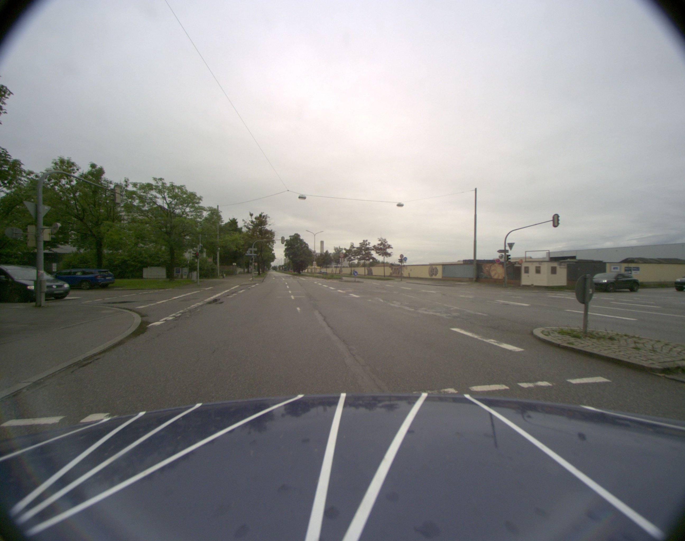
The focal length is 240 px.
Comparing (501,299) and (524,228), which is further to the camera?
(524,228)

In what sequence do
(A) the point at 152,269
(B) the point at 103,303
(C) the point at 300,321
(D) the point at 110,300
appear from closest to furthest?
(C) the point at 300,321, (B) the point at 103,303, (D) the point at 110,300, (A) the point at 152,269

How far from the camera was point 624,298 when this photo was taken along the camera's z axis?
15404 mm

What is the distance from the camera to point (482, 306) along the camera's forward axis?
1034 centimetres

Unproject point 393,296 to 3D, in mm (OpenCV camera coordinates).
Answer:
(2811, 1328, 13616)

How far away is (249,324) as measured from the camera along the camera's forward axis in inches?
292

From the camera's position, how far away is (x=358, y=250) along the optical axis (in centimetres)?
4692

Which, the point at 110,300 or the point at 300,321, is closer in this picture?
the point at 300,321

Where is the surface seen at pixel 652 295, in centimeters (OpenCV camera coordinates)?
(2190, 162, 1709)

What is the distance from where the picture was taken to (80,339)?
567cm

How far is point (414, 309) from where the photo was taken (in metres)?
9.32

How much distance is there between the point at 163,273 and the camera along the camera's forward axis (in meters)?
33.2

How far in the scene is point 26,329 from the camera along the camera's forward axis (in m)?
6.31

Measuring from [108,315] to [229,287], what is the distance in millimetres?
14701

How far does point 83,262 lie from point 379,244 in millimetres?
40098

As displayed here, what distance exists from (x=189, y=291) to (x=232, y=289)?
307 centimetres

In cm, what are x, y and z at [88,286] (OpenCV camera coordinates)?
(-2034, 108, 1912)

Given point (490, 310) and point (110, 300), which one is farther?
point (110, 300)

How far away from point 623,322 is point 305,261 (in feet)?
191

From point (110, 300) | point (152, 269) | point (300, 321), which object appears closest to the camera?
point (300, 321)

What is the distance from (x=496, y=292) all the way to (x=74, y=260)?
1829 inches

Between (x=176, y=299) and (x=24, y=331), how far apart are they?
7.44 meters

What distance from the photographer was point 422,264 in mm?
39731
